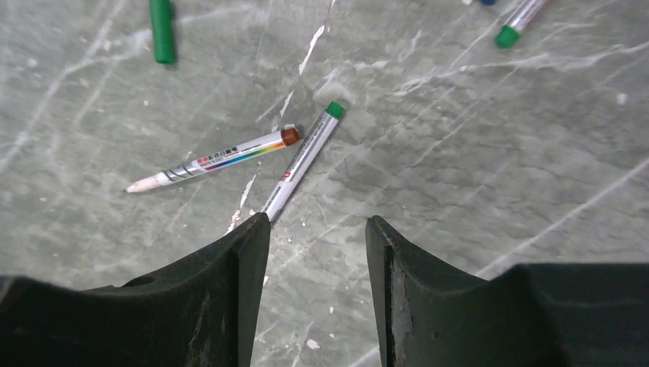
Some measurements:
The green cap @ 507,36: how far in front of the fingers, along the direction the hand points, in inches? Around 3.3 in.
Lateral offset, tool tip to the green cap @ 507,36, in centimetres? 9.7 cm to the right.
